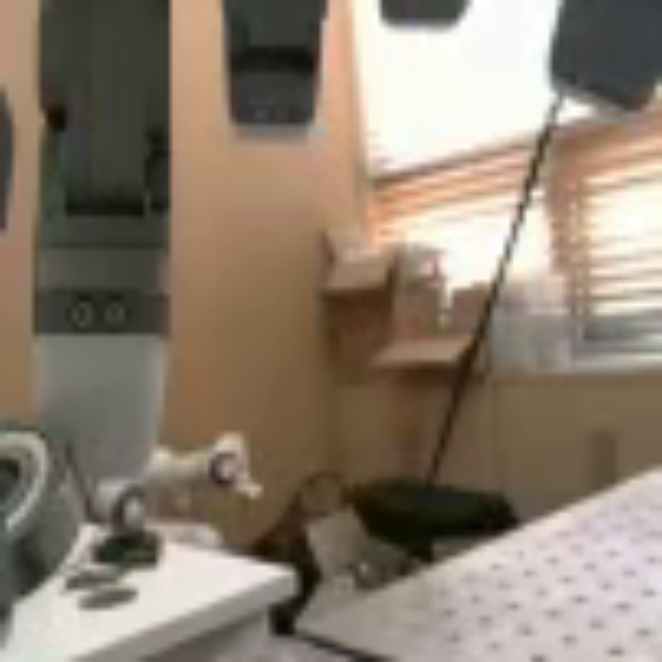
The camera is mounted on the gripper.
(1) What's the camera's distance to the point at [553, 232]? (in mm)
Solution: It's roughly 3049 millimetres from the lens.
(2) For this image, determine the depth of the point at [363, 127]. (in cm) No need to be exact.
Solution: It's roughly 385 centimetres from the lens.
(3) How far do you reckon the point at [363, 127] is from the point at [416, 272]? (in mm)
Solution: 640 millimetres
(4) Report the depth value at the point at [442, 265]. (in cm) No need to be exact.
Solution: About 348 centimetres.
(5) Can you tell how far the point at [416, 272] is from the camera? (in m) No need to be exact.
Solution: Around 3.46 metres.
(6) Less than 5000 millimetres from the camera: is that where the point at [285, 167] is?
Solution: yes
